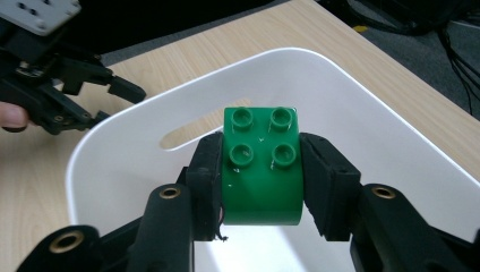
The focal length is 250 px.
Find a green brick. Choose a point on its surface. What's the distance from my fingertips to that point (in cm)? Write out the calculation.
Where the fingertips would meet: pixel (259, 150), depth ~ 11.2 cm
Green brick: pixel (262, 176), depth ~ 9.4 cm
Forward = object depth - fingertip depth = 9.4 - 11.2 = -1.8 cm
Right of the fingertips ~ 0.0 cm
Down from the fingertips ~ 0.9 cm
Straight-line distance = sqrt(forward**2 + right**2 + down**2) = sqrt((-1.8)**2 + 0.0**2 + 0.9**2) = 2.0 cm
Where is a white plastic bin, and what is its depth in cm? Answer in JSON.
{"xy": [120, 166], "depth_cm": 17.3}
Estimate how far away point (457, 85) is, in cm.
120.1
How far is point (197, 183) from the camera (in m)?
0.072
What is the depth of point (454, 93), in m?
1.176
